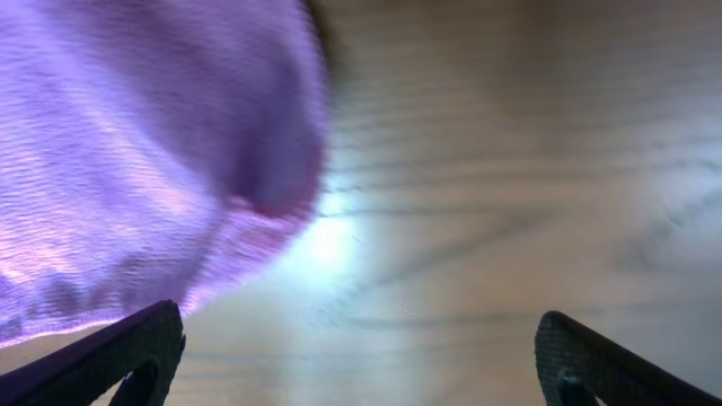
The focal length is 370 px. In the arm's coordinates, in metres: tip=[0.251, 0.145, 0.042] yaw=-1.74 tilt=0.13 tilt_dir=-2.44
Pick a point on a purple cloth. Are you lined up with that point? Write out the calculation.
Purple cloth: at (164, 90)
Where the gripper would land: (343, 217)
Gap right in the image ≈ -0.054 m
Gap up in the image ≈ 0.052 m
Image right, in the arm's axes = (cos(yaw), sin(yaw)) = (cos(-1.74), sin(-1.74)) = (-0.168, -0.986)
Image up, in the arm's axes = (-sin(yaw), cos(yaw)) = (0.986, -0.168)
Move = gap right · image right + gap up · image up = -0.054 · (-0.168, -0.986) + 0.052 · (0.986, -0.168) = (0.060, 0.045) m
Goal = tip + move = (0.251, 0.145) + (0.060, 0.045) = (0.311, 0.190) m
Length of the move = √(0.060² + 0.045²) = 0.075 m
Lined up (within 0.02 m)? 0.075 ≥ 0.02, so no
